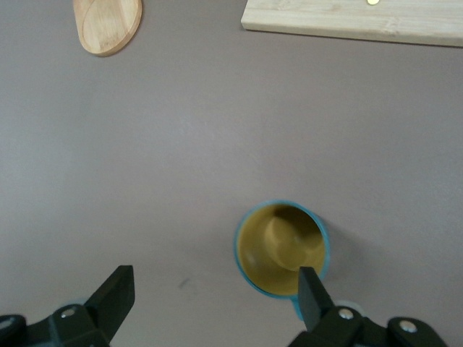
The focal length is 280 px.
> Ignoring left-right and up-down, how far ahead of the fingers along the gripper's pointing direction is the cup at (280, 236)?
165 mm
> What left-right shift would put the TCP in line with the cup?
65 mm to the right
